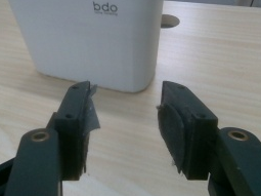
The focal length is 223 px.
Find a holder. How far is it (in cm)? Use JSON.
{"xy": [88, 27], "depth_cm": 19.4}
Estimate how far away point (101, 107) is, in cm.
21.9
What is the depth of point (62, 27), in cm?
20.5
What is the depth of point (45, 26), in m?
0.213
